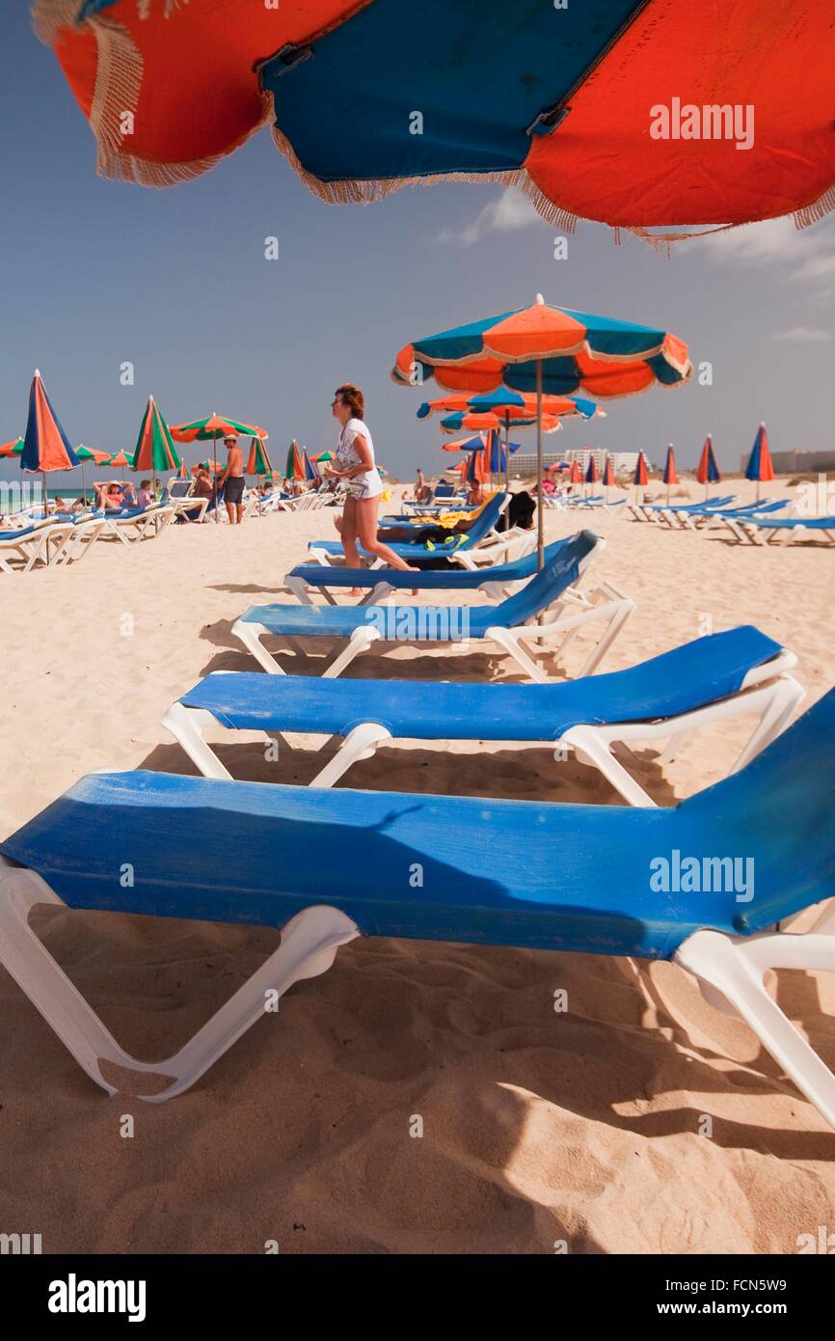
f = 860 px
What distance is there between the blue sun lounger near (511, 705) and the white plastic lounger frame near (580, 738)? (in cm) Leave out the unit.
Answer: 36
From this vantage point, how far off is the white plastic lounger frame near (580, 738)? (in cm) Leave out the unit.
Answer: 277
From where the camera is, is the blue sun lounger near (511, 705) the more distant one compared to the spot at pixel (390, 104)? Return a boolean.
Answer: True
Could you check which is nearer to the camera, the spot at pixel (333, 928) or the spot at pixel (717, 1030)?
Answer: spot at pixel (333, 928)
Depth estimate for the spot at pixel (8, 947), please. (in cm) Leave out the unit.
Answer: 198
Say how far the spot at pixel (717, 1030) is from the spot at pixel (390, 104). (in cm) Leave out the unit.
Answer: 256
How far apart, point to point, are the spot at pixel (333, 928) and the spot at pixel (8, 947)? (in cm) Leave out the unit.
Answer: 76
